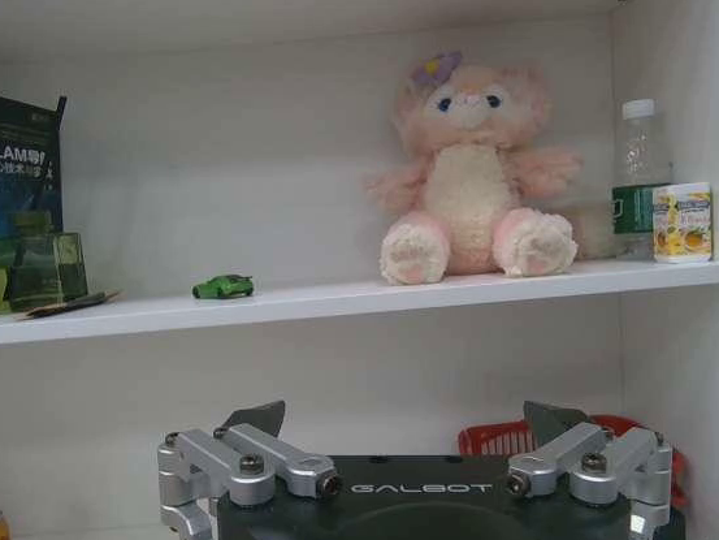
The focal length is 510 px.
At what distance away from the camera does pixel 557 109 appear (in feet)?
2.284

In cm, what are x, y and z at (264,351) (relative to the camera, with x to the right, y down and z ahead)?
(-13.5, 11.8, 73.3)

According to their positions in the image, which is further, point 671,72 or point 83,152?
point 83,152

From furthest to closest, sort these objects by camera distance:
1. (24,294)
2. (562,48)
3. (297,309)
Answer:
(562,48) → (24,294) → (297,309)

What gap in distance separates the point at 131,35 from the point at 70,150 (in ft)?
0.612

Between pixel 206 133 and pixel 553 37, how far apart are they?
1.601ft

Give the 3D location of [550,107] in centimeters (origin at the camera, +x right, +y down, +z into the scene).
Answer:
(23.6, -20.0, 63.0)

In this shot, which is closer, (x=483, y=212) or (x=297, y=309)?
(x=297, y=309)

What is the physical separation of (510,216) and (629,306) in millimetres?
276

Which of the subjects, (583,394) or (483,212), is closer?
(483,212)

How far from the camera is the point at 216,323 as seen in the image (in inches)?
19.23

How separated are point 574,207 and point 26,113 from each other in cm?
71.1

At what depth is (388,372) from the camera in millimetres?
730

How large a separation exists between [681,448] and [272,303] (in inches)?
19.93

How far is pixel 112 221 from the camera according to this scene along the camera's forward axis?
0.729 meters

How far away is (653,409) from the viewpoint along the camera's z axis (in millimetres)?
637

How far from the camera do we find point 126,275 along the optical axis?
733mm

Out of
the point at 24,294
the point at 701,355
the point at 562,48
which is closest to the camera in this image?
the point at 701,355

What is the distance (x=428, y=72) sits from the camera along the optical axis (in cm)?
64.0

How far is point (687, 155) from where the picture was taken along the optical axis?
536mm

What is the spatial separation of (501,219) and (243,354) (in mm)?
406

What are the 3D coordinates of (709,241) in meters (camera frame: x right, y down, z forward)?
(0.352, -0.029, 0.499)

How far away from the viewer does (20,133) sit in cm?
66.1
